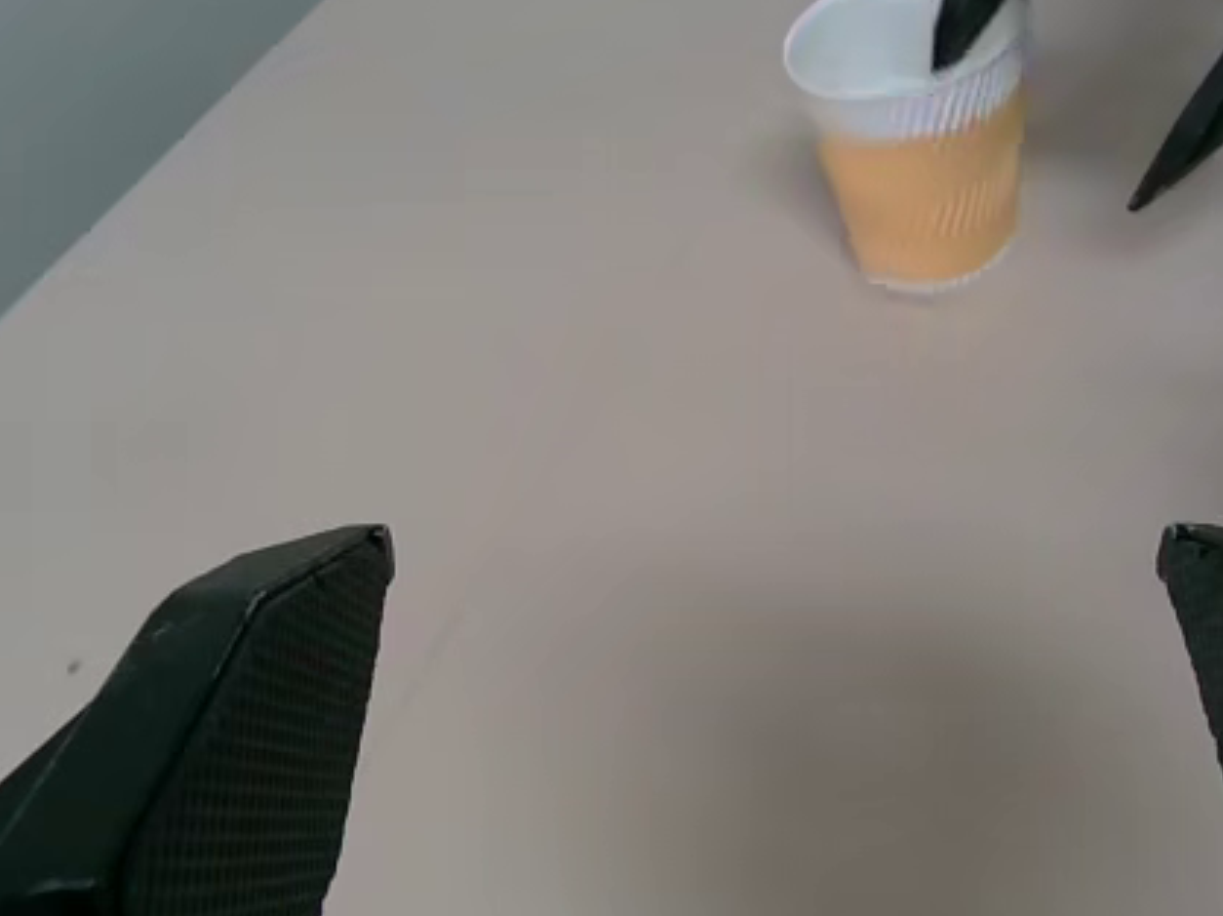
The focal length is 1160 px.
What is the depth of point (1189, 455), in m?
0.319
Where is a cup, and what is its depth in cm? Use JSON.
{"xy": [923, 147], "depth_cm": 34.7}
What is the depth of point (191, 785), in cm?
6.5
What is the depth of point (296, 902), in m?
0.080
